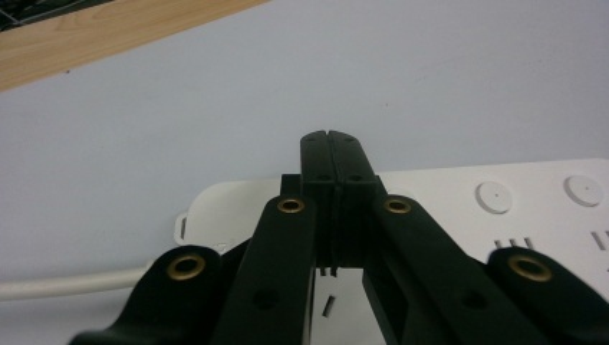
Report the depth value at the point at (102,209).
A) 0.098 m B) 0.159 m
B

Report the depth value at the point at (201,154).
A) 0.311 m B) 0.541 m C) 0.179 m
C

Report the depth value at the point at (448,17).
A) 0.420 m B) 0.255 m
B

